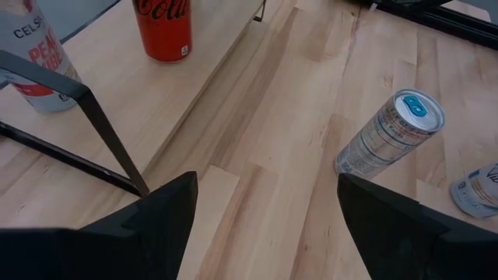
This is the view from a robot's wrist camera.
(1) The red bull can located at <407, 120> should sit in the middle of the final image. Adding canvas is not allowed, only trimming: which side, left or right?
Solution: left
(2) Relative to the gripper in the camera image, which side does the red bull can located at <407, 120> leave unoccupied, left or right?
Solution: left
